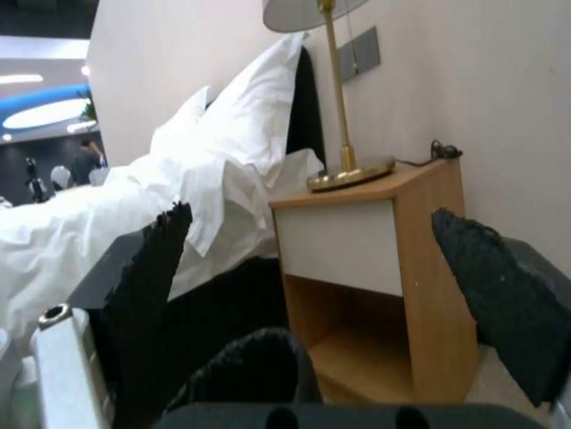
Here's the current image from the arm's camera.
distance from camera to the nightstand at (368,257) - 24 inches
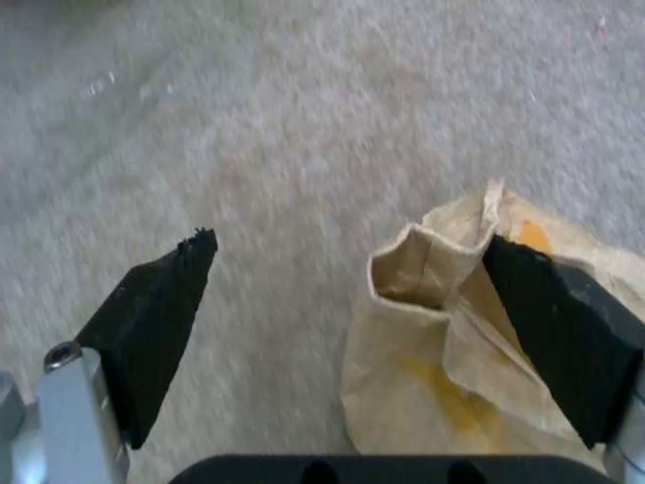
distance from camera to the crumpled tan paper bag at (431,350) - 5 inches
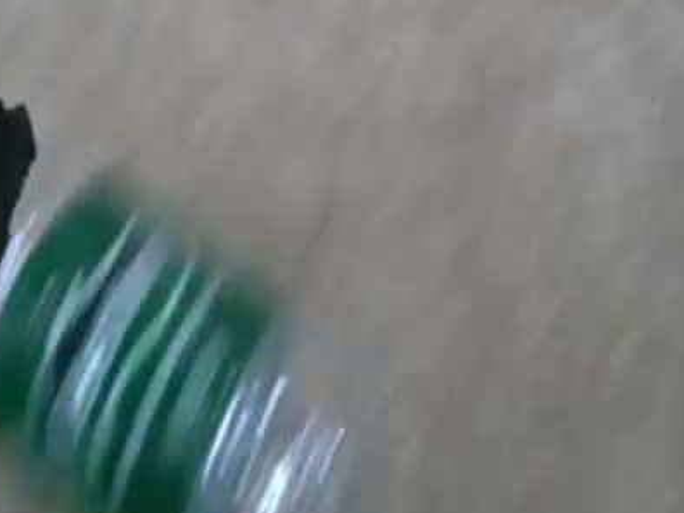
distance from camera to the spot at pixel (486,346) - 10 inches
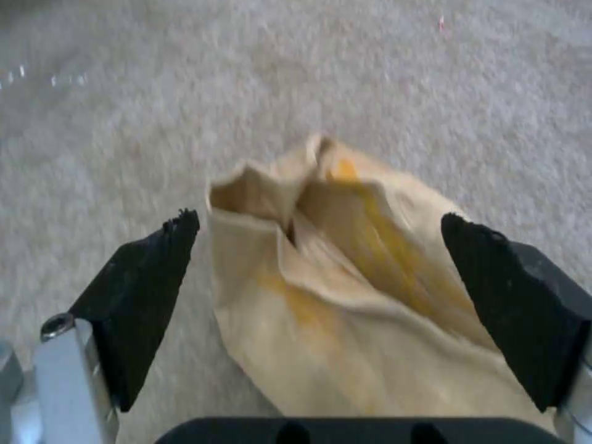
distance from camera to the spot at pixel (47,180) - 8 inches
